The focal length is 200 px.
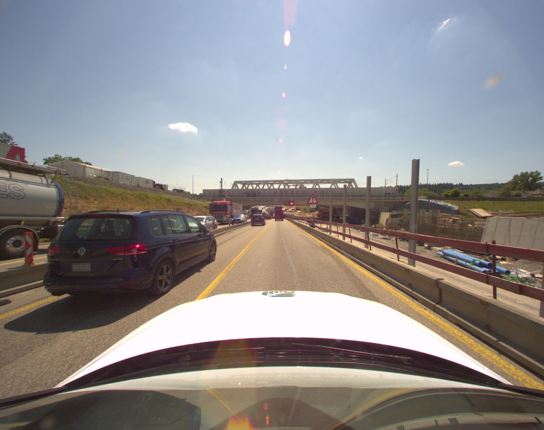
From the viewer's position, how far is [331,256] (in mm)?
7303

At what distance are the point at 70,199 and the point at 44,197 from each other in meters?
1.02

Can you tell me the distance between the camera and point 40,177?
28.0 ft

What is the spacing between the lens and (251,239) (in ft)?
41.0

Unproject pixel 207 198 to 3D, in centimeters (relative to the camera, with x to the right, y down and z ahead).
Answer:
(-2637, -590, 7896)

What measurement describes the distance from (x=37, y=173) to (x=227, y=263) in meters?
9.92

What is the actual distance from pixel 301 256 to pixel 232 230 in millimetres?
13804

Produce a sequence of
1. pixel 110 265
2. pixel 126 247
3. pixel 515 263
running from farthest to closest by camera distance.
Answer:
pixel 515 263, pixel 126 247, pixel 110 265

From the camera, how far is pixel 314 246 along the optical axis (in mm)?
9694

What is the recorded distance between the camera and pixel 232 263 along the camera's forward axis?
644cm

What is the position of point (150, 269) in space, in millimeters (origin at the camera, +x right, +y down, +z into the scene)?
(-2211, 971, 3597)

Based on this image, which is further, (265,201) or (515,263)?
(265,201)

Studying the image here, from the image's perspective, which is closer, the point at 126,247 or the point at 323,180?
the point at 126,247

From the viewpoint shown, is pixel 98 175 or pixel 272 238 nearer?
pixel 272 238

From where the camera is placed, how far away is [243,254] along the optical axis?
25.3 ft

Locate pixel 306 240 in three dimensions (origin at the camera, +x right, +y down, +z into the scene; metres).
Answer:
(1.77, 1.54, 11.82)

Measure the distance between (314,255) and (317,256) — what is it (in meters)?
0.21

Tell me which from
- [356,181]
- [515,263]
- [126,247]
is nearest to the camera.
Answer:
[126,247]

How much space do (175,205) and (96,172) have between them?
17.7m

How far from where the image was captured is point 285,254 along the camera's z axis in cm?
790

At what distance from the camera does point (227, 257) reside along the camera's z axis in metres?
7.18

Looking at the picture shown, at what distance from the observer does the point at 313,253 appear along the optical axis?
310 inches

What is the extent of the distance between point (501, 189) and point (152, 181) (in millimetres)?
122893
